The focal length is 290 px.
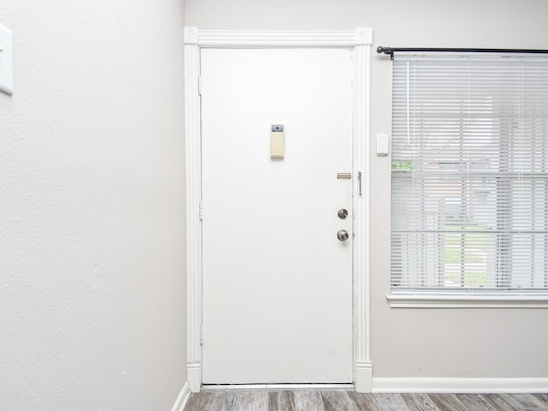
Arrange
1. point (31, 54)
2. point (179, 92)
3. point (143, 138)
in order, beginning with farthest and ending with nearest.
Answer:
point (179, 92) > point (143, 138) > point (31, 54)

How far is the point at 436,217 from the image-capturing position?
177 cm

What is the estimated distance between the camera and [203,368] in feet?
5.79

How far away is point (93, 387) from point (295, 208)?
4.02 ft

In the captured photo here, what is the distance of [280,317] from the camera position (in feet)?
5.76

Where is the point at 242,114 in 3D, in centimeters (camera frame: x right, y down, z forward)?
(-19, -55, 175)

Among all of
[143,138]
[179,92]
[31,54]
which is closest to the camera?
[31,54]

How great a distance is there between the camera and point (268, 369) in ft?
5.75

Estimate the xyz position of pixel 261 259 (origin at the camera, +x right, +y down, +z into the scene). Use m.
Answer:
(-0.08, 0.33, 1.76)

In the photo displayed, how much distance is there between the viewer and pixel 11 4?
58 centimetres

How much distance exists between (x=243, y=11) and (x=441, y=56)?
1.22 metres

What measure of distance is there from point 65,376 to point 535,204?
2.41 meters

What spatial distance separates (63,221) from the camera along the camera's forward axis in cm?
73

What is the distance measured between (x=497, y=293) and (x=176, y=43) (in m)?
2.40

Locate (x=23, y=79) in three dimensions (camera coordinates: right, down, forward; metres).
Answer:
(-0.53, -0.27, 0.62)

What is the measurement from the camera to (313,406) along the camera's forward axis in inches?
63.1

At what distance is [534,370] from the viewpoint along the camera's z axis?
1740 mm

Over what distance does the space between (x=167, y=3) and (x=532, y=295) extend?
264 cm

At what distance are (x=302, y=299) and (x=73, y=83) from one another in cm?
150

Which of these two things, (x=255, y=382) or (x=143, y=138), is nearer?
(x=143, y=138)

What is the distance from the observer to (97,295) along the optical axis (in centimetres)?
87

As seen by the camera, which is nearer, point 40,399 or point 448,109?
point 40,399

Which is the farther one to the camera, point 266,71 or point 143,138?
point 266,71
